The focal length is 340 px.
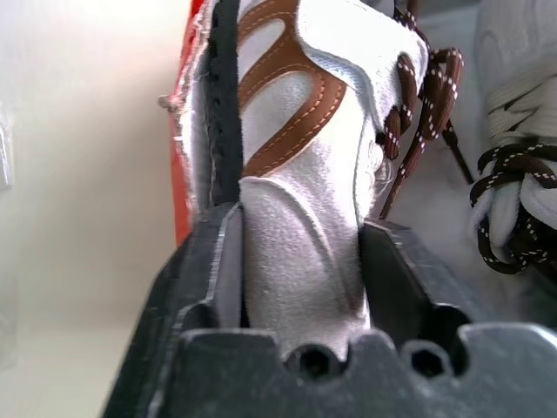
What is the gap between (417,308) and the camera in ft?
0.217

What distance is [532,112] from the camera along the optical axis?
0.399 feet

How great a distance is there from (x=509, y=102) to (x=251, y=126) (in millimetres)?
102

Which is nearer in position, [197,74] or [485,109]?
[197,74]

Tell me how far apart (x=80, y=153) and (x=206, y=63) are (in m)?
0.109

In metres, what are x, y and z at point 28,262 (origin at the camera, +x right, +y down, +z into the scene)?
(-0.122, 0.027, 0.169)

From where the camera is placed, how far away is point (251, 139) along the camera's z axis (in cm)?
10.2

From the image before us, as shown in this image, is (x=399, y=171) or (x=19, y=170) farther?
(x=19, y=170)

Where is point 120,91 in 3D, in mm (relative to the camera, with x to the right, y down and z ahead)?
(-83, -63, 185)

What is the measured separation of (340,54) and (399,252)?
0.191 feet

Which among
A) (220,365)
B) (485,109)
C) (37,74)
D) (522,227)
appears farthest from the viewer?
(37,74)

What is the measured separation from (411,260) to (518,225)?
2.99 inches

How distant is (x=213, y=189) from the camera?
0.107 meters

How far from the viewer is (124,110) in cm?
18.2

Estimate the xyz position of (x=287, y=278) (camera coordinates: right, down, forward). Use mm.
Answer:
(4, 18, 90)

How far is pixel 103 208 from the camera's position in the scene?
0.565ft

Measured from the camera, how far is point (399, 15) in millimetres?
106

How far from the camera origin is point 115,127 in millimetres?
180

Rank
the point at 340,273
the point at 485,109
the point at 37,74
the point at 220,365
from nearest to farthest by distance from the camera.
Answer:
1. the point at 220,365
2. the point at 340,273
3. the point at 485,109
4. the point at 37,74

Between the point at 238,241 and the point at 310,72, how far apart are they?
52 millimetres

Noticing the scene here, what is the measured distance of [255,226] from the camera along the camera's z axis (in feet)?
0.306

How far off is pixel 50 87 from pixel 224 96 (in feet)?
0.451

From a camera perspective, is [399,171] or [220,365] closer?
[220,365]
